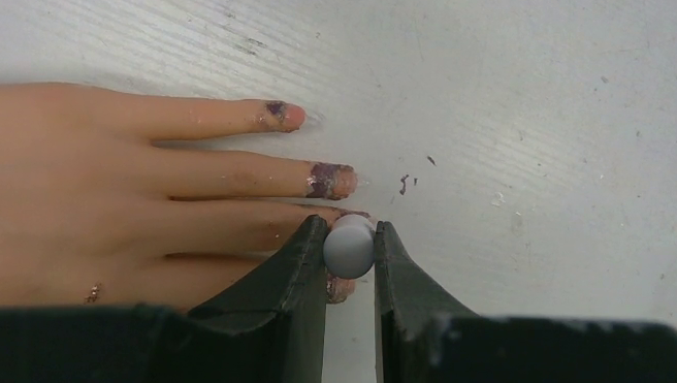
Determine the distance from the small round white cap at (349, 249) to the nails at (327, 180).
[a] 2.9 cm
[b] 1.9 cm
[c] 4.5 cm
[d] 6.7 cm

[c]

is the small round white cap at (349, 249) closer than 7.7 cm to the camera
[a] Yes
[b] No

[b]

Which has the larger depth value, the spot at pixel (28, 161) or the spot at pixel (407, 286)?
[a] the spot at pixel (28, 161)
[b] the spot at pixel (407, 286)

[a]

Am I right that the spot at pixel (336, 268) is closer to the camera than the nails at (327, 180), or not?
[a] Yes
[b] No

[a]

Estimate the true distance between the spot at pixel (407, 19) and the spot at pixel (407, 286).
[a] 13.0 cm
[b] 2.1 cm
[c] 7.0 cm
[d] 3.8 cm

[a]

